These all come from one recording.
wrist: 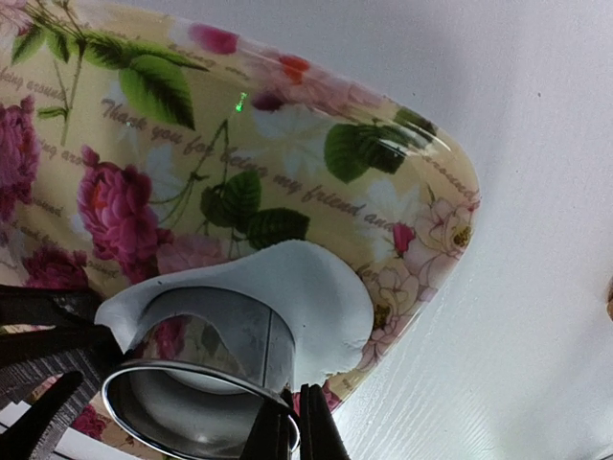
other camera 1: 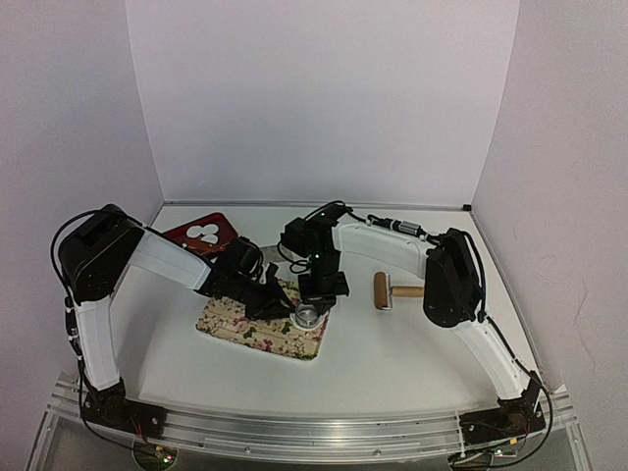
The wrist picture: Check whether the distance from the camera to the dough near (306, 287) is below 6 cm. no
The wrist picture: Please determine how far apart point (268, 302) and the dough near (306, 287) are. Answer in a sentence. I'd say 1.3 cm.
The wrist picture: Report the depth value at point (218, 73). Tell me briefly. Roughly 7.1 cm.
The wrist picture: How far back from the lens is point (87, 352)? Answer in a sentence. It's about 7.5 cm away.
